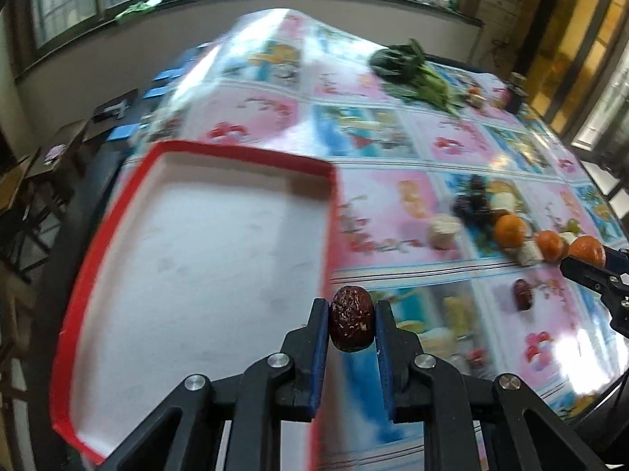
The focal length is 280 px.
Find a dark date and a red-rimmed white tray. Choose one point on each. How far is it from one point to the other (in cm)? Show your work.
Dark date: at (351, 308), depth ~ 11.5 cm
Red-rimmed white tray: at (209, 254), depth ~ 21.3 cm
Difference in the image plane ~ 11.9 cm
Depth difference = 21.3 - 11.5 = 9.8 cm
Total distance = sqrt(difference in the image plane**2 + depth difference**2) = sqrt(11.9**2 + 9.8**2) = 15.4 cm
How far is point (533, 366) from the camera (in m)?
0.200
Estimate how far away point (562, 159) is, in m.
0.440
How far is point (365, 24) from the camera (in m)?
1.046
